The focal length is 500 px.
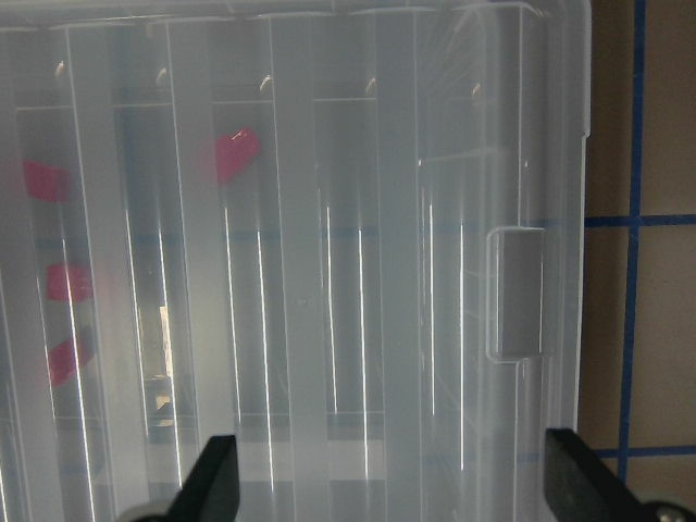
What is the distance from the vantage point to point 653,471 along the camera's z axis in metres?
0.52

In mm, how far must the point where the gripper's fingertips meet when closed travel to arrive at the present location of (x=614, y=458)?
465

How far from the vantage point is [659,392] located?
1.665 feet

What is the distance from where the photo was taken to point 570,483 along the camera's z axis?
0.13 metres

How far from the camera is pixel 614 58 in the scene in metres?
0.46

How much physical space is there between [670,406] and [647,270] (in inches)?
5.70

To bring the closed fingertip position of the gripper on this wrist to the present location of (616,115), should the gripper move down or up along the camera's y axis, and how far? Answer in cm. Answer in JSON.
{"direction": "up", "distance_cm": 19.3}

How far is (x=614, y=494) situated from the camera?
0.11m

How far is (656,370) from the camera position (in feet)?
1.66

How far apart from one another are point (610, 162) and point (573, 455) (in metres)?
0.42

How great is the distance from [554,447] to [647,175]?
42.8 centimetres

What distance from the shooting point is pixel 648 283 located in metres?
0.49

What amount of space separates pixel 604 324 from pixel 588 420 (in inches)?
3.97

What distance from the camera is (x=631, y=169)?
1.566 feet

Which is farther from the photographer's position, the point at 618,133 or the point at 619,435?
the point at 619,435

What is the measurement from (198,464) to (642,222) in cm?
48.6

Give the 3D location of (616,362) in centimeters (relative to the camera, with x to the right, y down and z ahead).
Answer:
(26.2, 10.5, 50.3)

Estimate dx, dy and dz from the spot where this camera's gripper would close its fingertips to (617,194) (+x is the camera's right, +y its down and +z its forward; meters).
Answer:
(0.241, -0.121, 0.321)

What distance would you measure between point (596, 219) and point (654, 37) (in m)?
0.17

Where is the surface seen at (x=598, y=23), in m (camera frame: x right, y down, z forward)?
(0.224, -0.215, 0.459)

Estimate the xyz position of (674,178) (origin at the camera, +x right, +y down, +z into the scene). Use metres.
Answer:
(0.306, -0.075, 0.479)

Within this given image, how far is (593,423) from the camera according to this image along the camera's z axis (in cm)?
51.2
